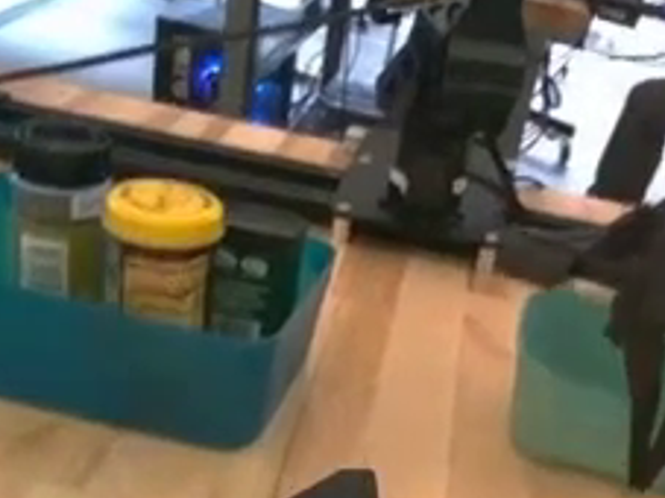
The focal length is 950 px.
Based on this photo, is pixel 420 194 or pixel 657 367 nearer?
pixel 657 367

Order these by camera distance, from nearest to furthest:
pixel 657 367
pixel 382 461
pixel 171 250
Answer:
pixel 657 367, pixel 171 250, pixel 382 461

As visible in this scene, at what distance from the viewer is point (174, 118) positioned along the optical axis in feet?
2.858

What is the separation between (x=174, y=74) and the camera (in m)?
2.620

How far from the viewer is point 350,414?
50.8 centimetres

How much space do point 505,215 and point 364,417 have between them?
0.861 ft

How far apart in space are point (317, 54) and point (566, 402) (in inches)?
107.87

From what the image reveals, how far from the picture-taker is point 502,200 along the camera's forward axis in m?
0.720

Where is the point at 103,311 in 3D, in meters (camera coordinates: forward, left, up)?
(0.444, 0.096, -0.029)

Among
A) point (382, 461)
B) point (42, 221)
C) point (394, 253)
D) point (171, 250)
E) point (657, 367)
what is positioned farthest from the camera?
point (394, 253)

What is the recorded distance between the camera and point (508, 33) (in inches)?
25.14

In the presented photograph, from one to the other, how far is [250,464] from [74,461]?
0.248 ft

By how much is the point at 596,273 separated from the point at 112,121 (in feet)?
1.650

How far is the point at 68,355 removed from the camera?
46.2cm

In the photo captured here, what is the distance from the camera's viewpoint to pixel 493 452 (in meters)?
0.489

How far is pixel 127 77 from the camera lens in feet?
10.995

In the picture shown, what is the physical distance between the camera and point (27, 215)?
1.697ft

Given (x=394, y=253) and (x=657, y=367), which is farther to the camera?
(x=394, y=253)

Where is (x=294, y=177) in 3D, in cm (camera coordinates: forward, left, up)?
(76.4, 2.5, 5.4)

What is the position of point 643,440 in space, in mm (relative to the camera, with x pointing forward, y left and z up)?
(405, -138, -86)

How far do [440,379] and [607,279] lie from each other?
0.163 metres

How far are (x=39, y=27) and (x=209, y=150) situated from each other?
3315 millimetres
